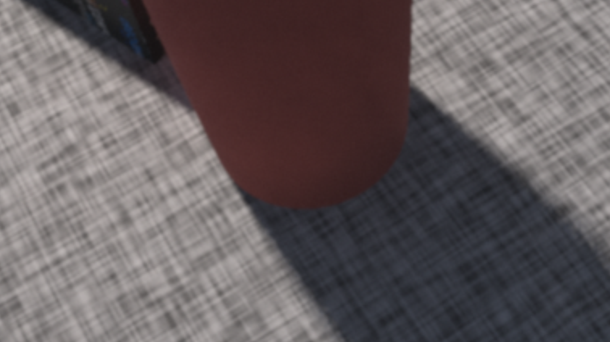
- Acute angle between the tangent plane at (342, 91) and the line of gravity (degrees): 2 degrees
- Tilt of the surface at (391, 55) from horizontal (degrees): 88 degrees
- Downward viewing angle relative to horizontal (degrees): 62 degrees
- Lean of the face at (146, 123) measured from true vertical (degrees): 90 degrees
